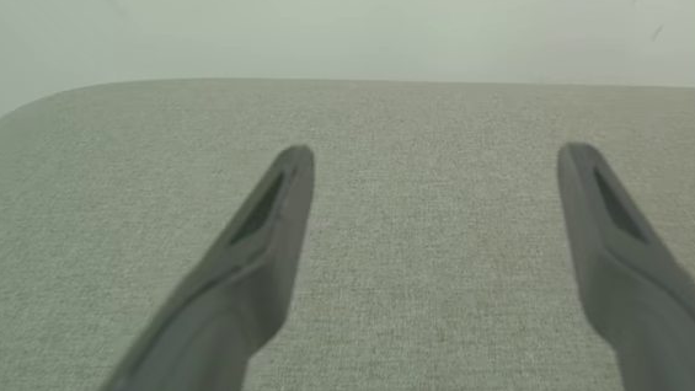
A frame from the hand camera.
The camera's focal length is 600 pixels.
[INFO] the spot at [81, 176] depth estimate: 15.1 in
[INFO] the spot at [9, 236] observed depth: 13.3 in
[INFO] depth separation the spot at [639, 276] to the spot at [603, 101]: 14.2 in
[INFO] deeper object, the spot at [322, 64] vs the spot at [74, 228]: the spot at [322, 64]
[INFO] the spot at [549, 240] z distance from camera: 11.6 in
